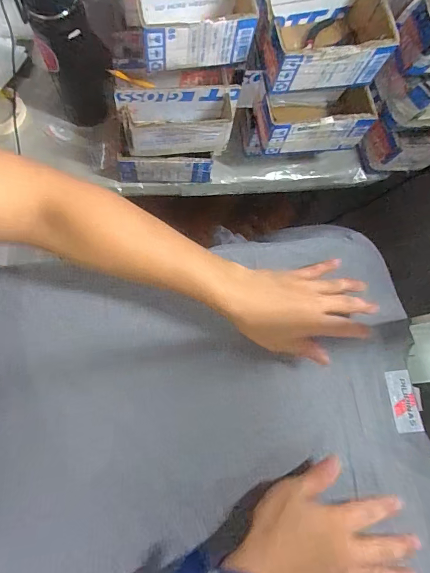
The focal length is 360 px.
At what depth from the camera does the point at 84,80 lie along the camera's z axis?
613mm

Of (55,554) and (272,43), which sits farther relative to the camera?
(272,43)

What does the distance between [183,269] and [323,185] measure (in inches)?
17.21

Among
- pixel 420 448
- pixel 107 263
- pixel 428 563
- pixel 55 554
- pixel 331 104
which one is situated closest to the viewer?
pixel 107 263

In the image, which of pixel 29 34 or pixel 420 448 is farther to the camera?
pixel 29 34

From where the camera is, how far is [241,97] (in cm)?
57.1

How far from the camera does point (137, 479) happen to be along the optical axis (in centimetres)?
41.7

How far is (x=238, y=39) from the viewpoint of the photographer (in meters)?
0.469

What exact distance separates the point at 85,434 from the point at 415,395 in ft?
1.320

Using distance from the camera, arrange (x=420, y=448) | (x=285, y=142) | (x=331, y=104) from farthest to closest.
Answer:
1. (x=331, y=104)
2. (x=285, y=142)
3. (x=420, y=448)

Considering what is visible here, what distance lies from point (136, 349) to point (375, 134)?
0.550 m

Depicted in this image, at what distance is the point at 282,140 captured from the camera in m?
0.543

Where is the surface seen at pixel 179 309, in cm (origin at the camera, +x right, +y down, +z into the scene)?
(-4.8, 2.4, 44.5)

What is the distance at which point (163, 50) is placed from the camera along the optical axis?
45.0cm

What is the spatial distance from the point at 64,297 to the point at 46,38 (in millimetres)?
374

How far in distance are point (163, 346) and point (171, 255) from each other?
0.137 meters

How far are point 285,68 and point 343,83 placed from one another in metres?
0.113

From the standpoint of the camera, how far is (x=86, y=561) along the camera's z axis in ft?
1.288

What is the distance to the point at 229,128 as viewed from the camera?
522 millimetres

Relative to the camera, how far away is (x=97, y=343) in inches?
17.00

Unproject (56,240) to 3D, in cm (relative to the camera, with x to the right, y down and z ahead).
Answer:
(-15.0, -4.5, 31.8)

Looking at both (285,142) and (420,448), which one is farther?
(285,142)

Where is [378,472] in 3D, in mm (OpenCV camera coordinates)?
(174, 199, 449)
